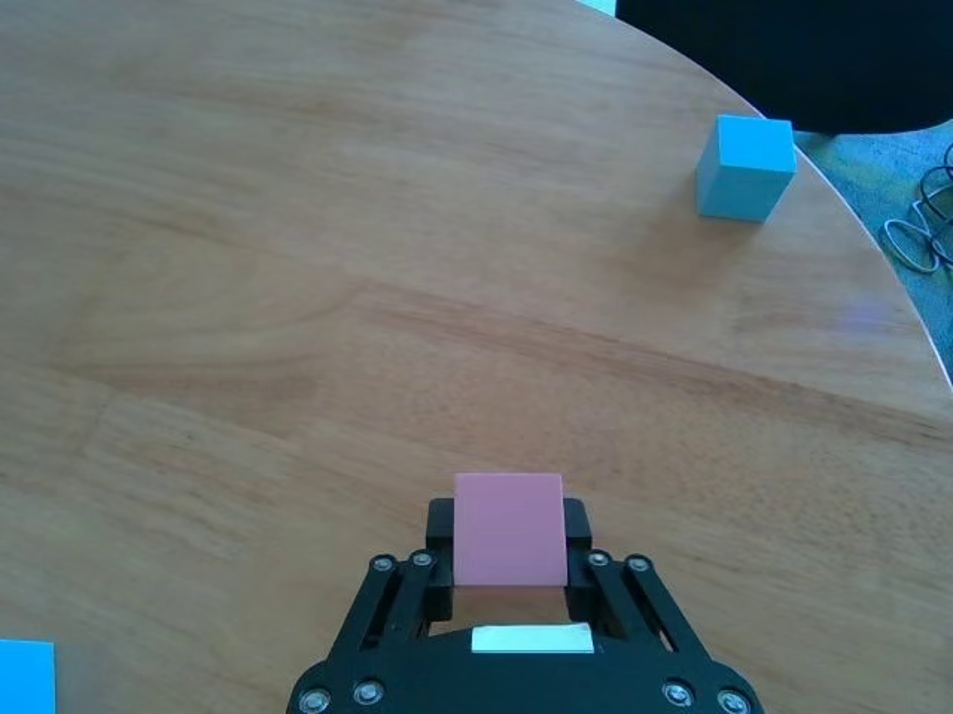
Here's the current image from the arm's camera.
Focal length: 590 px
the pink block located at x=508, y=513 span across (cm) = 3
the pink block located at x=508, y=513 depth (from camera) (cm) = 15
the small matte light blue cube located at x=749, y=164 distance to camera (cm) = 23
